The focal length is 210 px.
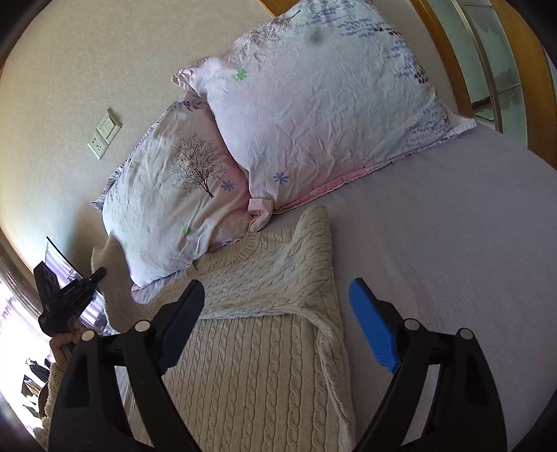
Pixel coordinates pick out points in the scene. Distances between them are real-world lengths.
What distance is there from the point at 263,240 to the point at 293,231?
0.06 m

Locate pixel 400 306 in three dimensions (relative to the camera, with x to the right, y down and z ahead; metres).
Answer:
(0.111, 0.072, 0.165)

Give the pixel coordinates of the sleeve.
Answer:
(115, 278)

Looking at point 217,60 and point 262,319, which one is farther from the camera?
point 217,60

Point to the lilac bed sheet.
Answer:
[453,243]

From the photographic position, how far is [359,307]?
97mm

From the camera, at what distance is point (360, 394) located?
0.13 metres

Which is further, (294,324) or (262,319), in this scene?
(262,319)

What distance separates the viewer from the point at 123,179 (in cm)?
43.7

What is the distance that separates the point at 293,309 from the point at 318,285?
0.04m

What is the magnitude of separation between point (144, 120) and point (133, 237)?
32.3 cm

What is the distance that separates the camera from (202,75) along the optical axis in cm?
34.7

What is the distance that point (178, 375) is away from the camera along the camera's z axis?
0.24 metres

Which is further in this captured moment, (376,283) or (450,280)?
(376,283)

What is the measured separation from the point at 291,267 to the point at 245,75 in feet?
1.01

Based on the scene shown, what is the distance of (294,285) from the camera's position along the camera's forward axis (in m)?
0.25

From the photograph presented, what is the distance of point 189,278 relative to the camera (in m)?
0.43

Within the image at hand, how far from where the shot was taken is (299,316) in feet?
0.71

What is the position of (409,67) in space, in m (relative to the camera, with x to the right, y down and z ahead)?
(0.196, -0.241, 0.207)

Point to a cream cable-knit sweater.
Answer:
(258, 351)
